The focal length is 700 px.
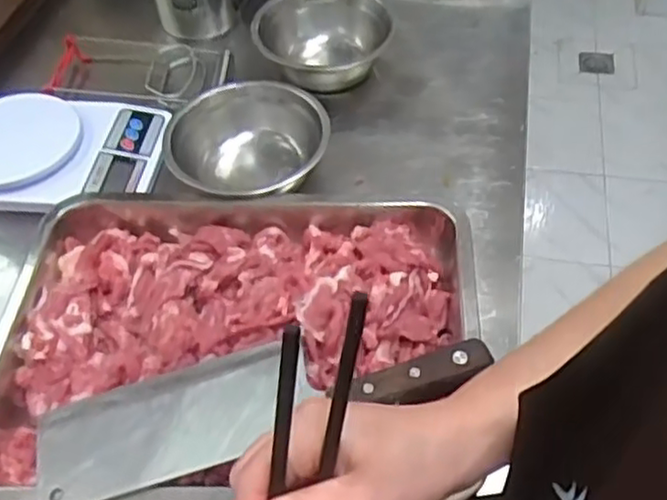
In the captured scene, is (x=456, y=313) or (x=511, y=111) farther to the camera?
(x=511, y=111)

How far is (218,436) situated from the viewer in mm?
450

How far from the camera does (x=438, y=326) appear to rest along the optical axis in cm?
53.2

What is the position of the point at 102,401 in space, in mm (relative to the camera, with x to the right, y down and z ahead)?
(-154, 102, 476)

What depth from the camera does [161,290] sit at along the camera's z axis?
1.741 feet

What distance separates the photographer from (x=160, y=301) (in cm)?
52.6

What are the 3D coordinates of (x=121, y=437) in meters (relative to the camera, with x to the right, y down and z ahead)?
(-0.137, 0.121, 0.459)

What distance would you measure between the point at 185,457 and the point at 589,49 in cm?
201.7

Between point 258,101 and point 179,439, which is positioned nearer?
point 179,439

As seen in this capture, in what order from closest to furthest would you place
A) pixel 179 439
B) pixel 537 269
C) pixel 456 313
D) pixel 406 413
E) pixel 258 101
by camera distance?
pixel 406 413, pixel 179 439, pixel 456 313, pixel 258 101, pixel 537 269

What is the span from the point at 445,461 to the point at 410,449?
0.016 m

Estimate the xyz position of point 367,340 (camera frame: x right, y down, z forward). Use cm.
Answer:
(2.4, 6.5, 49.9)

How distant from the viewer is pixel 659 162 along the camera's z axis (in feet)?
5.711

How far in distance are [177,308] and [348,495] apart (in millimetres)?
260

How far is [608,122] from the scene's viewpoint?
6.237 feet

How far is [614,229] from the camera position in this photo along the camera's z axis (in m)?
1.604

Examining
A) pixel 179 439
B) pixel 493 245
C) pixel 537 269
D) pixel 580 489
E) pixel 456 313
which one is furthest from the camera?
pixel 537 269

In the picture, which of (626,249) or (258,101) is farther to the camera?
(626,249)

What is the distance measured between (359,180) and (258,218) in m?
0.120

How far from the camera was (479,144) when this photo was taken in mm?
682

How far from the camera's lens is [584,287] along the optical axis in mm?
1499

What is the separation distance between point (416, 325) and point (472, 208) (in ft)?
0.533

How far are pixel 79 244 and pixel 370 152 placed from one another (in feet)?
0.913
